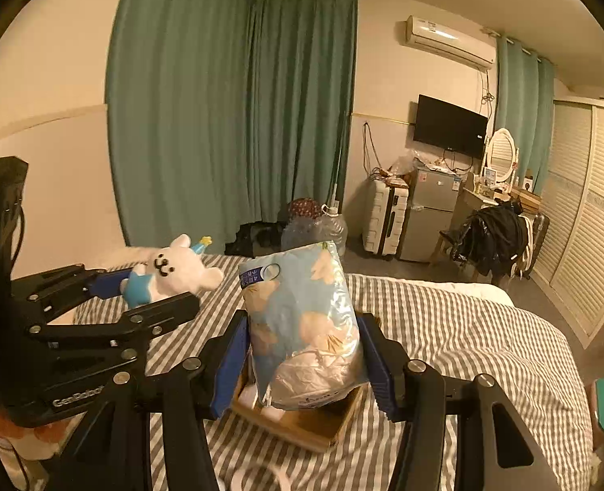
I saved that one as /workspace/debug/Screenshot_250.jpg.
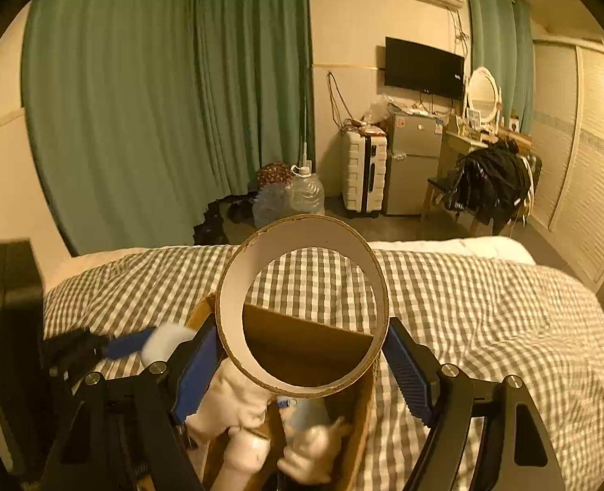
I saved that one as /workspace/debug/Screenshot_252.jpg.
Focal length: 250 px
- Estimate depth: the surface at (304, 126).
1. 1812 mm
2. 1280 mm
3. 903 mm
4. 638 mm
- 1
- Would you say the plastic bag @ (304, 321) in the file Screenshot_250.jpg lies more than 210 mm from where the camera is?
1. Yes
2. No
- 2
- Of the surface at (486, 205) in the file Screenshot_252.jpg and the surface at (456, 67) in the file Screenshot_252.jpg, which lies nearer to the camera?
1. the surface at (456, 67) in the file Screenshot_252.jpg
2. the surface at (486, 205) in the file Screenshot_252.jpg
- 2
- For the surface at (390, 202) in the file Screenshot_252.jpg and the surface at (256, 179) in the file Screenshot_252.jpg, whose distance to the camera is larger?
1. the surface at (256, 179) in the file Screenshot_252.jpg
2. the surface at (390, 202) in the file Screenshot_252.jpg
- 1
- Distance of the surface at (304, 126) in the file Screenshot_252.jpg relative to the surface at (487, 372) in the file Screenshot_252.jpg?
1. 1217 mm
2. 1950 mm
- 2
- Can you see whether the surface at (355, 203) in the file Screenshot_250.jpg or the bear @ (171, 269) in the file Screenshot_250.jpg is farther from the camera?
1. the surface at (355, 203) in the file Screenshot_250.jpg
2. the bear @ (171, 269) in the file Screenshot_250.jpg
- 1
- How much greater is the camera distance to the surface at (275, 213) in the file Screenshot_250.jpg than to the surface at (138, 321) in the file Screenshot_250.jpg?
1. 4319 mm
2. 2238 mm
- 2
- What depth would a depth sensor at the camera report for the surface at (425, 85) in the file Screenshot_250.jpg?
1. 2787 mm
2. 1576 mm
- 2
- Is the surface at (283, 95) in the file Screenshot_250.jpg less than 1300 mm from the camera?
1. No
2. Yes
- 1
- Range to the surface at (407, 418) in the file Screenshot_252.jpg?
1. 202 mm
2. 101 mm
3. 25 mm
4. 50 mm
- 1
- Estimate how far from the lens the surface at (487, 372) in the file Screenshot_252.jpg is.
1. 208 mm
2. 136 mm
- 1
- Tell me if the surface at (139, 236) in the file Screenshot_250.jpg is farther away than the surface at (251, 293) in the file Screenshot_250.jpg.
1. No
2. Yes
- 2
